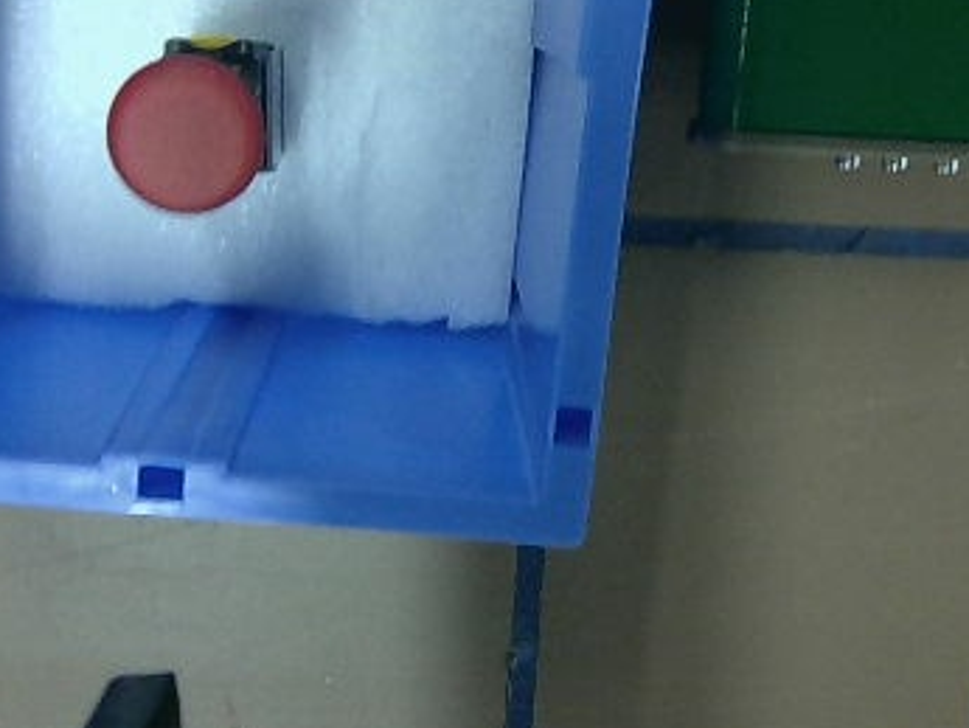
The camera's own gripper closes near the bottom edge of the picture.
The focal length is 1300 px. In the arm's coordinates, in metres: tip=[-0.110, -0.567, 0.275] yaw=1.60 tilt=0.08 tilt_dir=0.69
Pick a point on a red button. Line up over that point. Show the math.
Red button: at (189, 130)
Where the gripper would land: (476, 283)
Gap right in the image ≈ -0.072 m
Gap up in the image ≈ 0.057 m
Image right, in the arm's axes = (cos(yaw), sin(yaw)) = (cos(1.60), sin(1.60)) = (-0.029, 1.000)
Image up, in the arm's axes = (-sin(yaw), cos(yaw)) = (-1.000, -0.029)
Move = gap right × image right + gap up × image up = -0.072 × (-0.029, 1.000) + 0.057 × (-1.000, -0.029) = (-0.055, -0.074) m
Goal = tip + move = (-0.110, -0.567) + (-0.055, -0.074) = (-0.165, -0.641) m
Length of the move = √((-0.055)² + (-0.074)²) = 0.092 m
Lined up before moving (within 0.02 m)? 0.092 ≥ 0.02, so no
